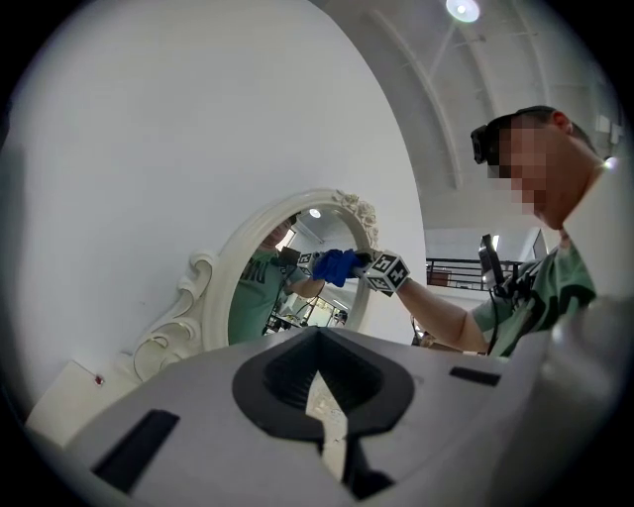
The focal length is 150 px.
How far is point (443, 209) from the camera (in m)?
3.905
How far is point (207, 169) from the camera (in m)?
0.243
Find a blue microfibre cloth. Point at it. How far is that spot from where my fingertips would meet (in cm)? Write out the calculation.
Where the fingertips would meet: at (327, 322), depth ≈ 11.0 cm
Blue microfibre cloth: at (333, 268), depth ≈ 45.0 cm
Ahead = object depth − fingertip depth = 45.0 − 11.0 = 34.0 cm
Right of the fingertips ≈ 4.1 cm
Down from the fingertips ≈ -0.7 cm
Distance = √(ahead² + right² + down²) = √(34.0² + 4.1² + (-0.7)²) = 34.3 cm
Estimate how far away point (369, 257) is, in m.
0.436
